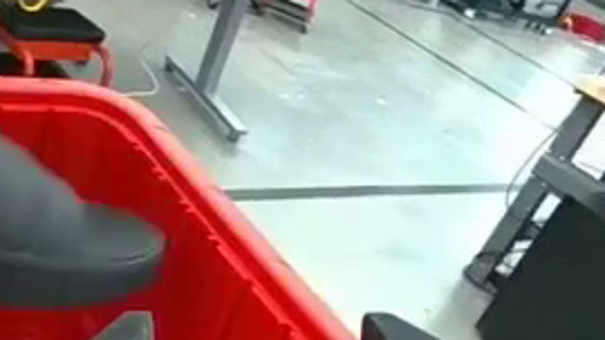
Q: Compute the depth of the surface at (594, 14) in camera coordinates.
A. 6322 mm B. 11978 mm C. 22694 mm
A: A. 6322 mm
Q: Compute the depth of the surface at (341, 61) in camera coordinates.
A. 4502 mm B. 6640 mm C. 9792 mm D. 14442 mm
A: A. 4502 mm
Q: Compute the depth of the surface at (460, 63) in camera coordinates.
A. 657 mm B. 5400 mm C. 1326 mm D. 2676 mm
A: B. 5400 mm
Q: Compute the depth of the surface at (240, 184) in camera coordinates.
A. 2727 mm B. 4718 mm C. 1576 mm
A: A. 2727 mm
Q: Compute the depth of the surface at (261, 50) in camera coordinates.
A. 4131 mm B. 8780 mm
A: A. 4131 mm
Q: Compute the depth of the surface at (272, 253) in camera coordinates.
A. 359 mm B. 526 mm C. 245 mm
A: A. 359 mm
